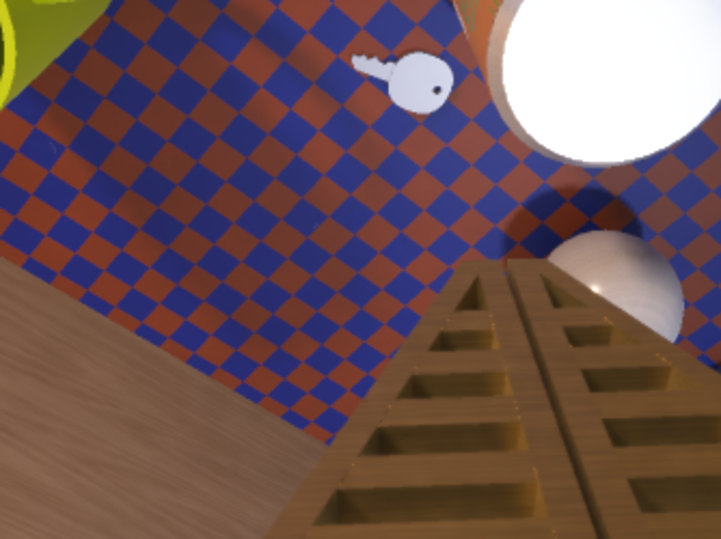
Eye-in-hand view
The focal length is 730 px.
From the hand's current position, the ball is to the right.
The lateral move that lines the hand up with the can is 1.8 inches to the right.
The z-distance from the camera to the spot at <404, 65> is 12.5 inches.
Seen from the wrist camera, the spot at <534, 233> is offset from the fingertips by 2.8 inches to the right.
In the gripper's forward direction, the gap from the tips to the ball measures 6.6 inches.
